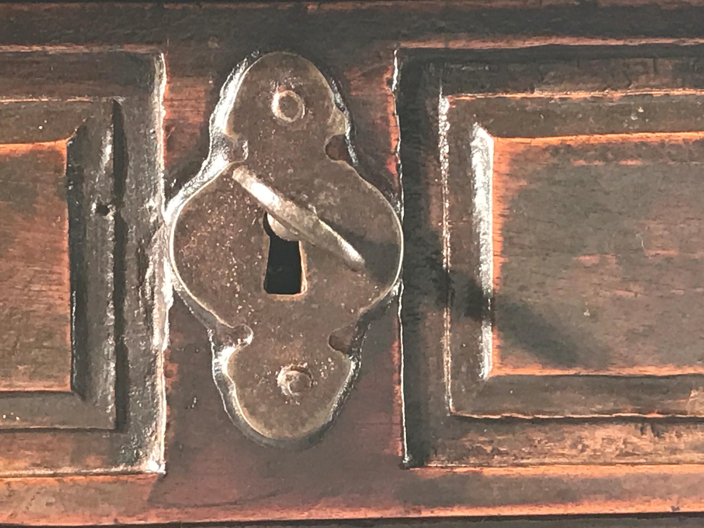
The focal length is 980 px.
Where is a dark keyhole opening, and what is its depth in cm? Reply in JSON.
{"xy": [282, 265], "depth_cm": 19.3}
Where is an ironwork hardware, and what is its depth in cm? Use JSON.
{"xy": [301, 207], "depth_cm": 18.6}
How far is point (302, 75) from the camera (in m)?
0.190
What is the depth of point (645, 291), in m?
0.195
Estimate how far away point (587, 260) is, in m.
0.195
